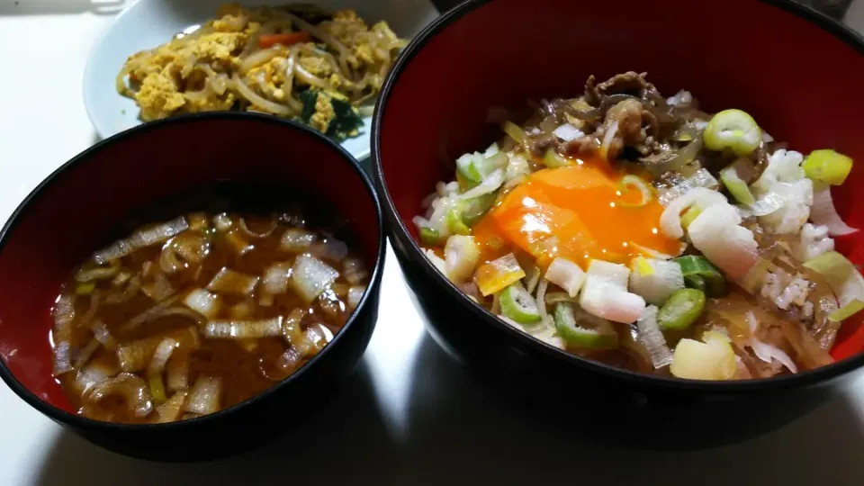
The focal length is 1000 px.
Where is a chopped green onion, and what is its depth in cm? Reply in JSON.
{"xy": [582, 333], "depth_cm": 25.2}
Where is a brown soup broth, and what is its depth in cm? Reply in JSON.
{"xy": [193, 328], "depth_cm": 28.1}
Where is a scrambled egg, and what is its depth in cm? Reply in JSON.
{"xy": [265, 74], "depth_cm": 40.1}
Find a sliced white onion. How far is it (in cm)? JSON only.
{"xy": [141, 239], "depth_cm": 30.0}
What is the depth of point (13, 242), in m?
0.27
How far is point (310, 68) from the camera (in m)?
0.41
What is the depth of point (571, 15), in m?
0.30
